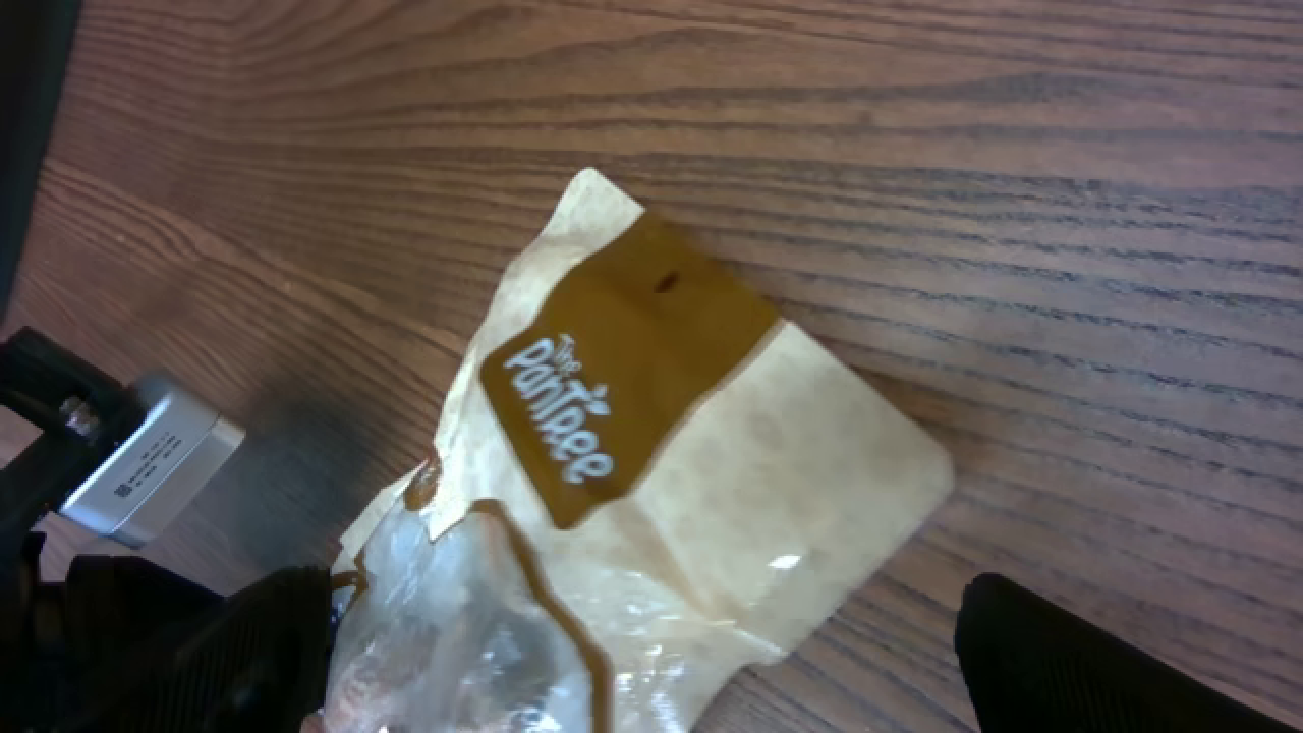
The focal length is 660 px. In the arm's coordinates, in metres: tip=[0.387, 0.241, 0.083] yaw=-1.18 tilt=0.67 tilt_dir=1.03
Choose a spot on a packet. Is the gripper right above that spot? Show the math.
Packet: pixel (689, 481)
Going straight down, the gripper lands at: (766, 537)
Error right in the picture ≈ -0.018 m
Error up in the picture ≈ 0.013 m
Picture right, in the arm's axes = (cos(yaw), sin(yaw)) = (cos(-1.18), sin(-1.18)) = (0.381, -0.925)
Picture up, in the arm's axes = (-sin(yaw), cos(yaw)) = (0.925, 0.381)
Move = error right * picture right + error up * picture up = -0.018 * (0.381, -0.925) + 0.013 * (0.925, 0.381) = (0.005, 0.022) m
Target = tip + move = (0.387, 0.241) + (0.005, 0.022) = (0.392, 0.263) m
Distance to move = sqrt(0.005^2 + 0.022^2) = 0.023 m
Lined up (within 0.02 m)? 0.023 >= 0.02, so no
